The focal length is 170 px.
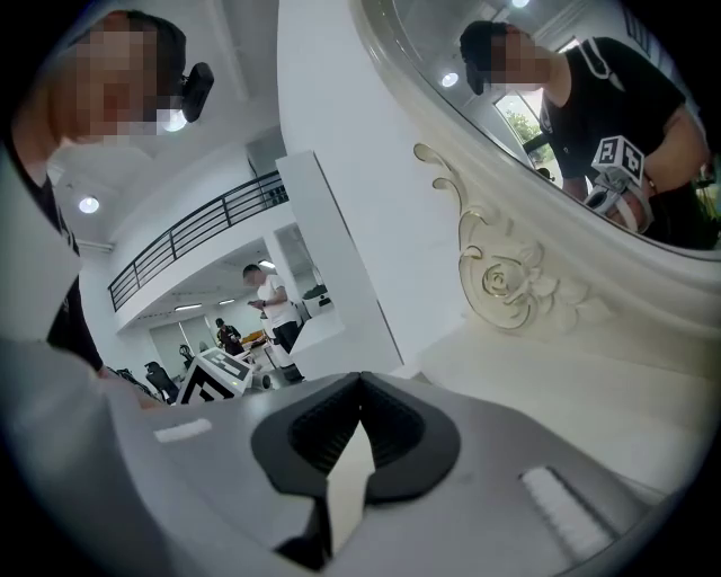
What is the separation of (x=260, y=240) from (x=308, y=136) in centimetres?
268.3

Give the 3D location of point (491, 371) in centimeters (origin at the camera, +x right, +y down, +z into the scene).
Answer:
(16.8, 10.5, 17.3)

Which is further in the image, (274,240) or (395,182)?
(274,240)

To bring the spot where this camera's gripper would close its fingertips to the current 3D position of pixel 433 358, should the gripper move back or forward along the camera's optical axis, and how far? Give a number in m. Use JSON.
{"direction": "forward", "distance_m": 0.148}

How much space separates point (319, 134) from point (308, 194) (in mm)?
349

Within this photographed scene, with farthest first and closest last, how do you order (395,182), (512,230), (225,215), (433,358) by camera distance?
1. (225,215)
2. (395,182)
3. (433,358)
4. (512,230)

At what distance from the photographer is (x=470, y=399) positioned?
6.3 centimetres

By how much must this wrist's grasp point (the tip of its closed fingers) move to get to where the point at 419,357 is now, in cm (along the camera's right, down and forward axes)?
(11.0, 6.6, 16.7)

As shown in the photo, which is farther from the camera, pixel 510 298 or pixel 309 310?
pixel 309 310

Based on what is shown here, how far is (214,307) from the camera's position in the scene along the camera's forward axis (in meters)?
4.838

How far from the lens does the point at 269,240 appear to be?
294.1 centimetres

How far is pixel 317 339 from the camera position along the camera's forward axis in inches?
40.98

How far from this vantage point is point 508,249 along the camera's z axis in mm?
165

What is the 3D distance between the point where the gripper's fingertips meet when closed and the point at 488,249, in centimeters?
23.0

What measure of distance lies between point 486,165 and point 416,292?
421 mm

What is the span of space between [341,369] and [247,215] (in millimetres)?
3591

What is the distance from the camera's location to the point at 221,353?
0.166 m

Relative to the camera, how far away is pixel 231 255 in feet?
9.695

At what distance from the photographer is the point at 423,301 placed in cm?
50.8

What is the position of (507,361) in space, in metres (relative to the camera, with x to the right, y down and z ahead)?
(0.194, 0.095, 0.172)

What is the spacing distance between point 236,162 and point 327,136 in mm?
4309

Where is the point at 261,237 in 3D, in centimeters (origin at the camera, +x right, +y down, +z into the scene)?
(-187.7, -99.2, 291.1)

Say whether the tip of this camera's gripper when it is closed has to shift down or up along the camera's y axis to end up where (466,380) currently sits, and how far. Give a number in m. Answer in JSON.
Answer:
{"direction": "down", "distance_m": 0.063}

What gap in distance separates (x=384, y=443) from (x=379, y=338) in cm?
101.2

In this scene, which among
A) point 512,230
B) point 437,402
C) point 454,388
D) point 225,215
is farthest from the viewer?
point 225,215

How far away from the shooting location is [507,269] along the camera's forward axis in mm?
168

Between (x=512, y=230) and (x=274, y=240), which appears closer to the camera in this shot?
(x=512, y=230)
